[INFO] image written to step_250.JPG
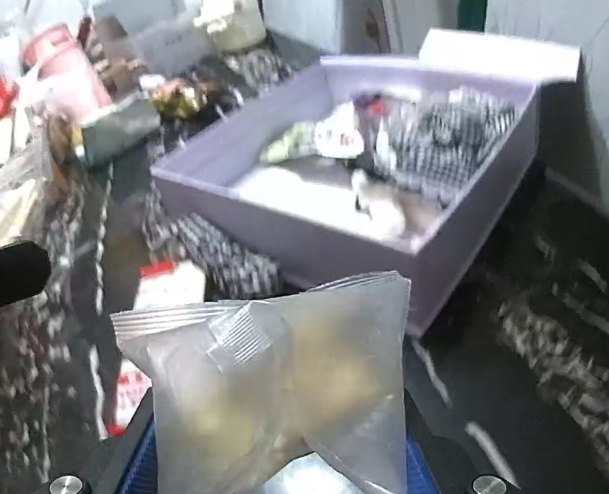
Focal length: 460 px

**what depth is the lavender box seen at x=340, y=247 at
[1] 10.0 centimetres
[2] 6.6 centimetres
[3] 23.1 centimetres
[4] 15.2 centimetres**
3

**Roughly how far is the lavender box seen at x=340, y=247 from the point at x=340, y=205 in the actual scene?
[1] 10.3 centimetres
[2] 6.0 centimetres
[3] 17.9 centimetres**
1

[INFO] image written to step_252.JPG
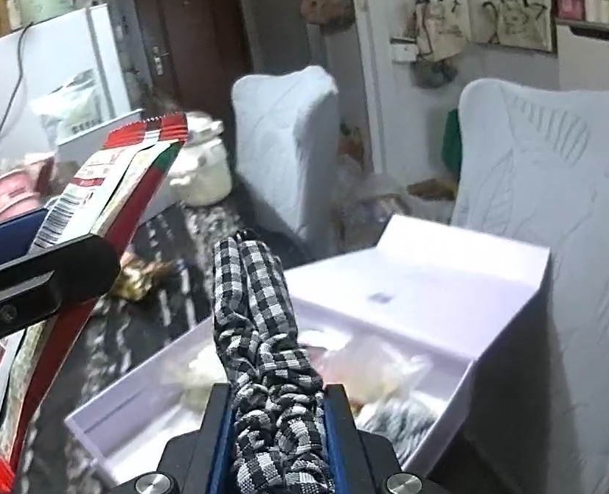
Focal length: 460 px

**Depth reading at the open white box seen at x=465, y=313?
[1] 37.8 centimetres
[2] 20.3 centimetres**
1

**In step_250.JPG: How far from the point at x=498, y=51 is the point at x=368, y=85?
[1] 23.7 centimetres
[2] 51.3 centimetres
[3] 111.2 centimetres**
1

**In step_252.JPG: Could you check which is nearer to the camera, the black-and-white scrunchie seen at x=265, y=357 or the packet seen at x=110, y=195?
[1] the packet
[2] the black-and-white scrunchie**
2

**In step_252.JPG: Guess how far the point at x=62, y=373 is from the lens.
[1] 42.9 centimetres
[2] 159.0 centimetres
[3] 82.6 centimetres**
1

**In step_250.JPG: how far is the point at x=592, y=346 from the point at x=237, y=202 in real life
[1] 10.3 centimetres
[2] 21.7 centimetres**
2

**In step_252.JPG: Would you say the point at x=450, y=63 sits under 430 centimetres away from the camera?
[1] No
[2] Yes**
2

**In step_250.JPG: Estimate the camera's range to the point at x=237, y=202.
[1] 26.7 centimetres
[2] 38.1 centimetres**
1

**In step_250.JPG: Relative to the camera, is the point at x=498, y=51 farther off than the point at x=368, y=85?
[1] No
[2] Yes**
2

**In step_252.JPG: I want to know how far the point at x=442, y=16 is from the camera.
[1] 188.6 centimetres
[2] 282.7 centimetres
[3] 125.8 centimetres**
1

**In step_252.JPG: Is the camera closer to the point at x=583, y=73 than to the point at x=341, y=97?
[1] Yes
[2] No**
1

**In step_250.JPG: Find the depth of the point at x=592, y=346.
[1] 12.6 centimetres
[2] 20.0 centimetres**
2

